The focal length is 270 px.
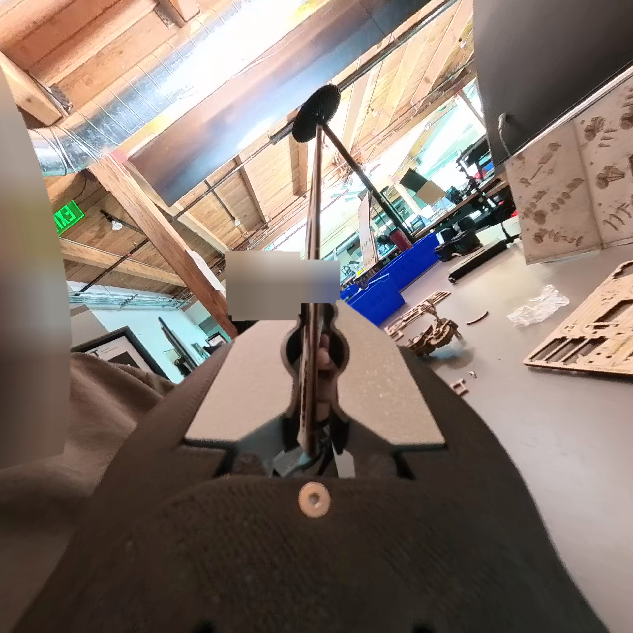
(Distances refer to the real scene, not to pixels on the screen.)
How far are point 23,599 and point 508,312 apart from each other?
512mm

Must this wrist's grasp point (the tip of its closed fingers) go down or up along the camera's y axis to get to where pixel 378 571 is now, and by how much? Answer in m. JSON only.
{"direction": "down", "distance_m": 0.054}

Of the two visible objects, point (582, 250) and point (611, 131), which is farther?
point (582, 250)

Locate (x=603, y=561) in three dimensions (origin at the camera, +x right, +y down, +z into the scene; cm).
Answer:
(13.0, 11.1, 12.0)

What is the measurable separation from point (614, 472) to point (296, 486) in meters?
0.196

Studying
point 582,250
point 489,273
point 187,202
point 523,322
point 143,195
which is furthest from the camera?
point 187,202

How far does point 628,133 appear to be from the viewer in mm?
282

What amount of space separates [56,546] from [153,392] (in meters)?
0.204

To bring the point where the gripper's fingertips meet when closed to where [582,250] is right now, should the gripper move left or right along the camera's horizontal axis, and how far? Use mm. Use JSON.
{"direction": "right", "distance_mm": 347}

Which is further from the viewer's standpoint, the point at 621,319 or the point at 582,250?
the point at 582,250

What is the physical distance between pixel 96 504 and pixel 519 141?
23.67 inches

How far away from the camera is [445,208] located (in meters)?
3.545

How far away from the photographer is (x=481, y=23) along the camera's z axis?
452mm

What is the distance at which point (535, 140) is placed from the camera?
0.388 meters

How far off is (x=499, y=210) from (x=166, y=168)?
2847mm

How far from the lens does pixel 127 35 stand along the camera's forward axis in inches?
80.83

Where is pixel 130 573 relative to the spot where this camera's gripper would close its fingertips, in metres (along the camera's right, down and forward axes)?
(-0.029, 0.054, -0.111)

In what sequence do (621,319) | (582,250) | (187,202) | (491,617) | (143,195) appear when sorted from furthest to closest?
(187,202) → (143,195) → (582,250) → (621,319) → (491,617)

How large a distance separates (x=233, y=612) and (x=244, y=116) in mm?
2996

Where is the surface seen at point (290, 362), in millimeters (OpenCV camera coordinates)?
(-10, 18, 104)

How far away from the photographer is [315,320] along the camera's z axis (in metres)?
0.124

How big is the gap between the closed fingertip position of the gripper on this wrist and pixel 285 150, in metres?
5.553

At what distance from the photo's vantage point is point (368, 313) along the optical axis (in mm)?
797

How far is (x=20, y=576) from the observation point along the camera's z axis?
168mm

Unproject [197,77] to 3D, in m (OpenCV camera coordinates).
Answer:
(-0.829, -1.664, 1.852)

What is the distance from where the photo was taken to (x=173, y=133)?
230.5 centimetres
